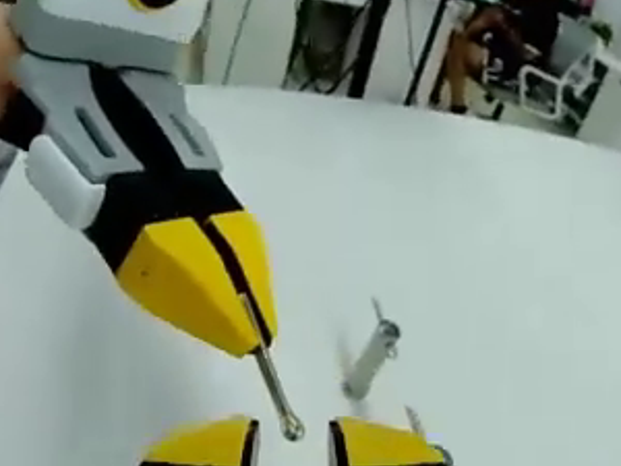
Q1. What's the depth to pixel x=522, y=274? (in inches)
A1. 15.1 in.

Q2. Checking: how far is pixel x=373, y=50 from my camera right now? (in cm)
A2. 80.5 cm.

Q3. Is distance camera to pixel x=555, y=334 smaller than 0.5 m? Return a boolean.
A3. True

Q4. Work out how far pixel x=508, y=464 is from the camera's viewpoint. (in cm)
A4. 23.3 cm.

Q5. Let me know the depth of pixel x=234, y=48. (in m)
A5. 1.922 m.

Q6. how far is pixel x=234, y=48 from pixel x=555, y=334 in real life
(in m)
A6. 1.939 m.

